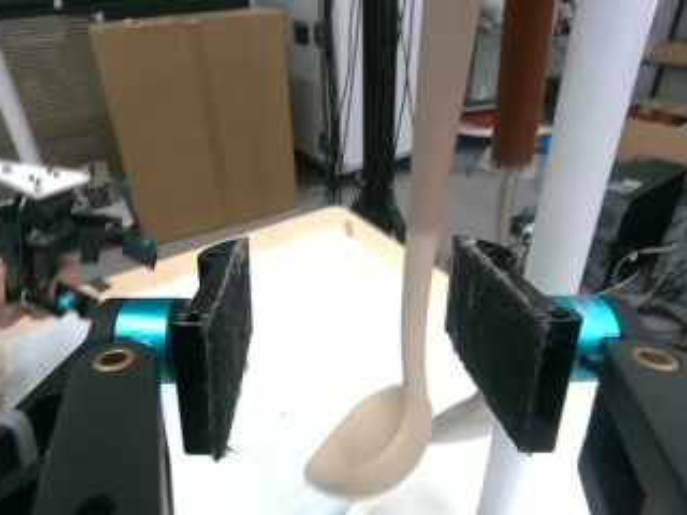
how far is pixel (673, 24) from pixel (117, 28) in real life
289cm
Say the depth of pixel (245, 91).
193cm
Answer this for the image: pixel (202, 226) closer to the camera than pixel (117, 28)? (yes/no)
no
How far away from the viewer does pixel (323, 286) sit?
65cm
Distance of pixel (11, 249) from camera < 24cm? (yes/no)
no
What's the range from the camera to pixel (224, 222)?
216cm
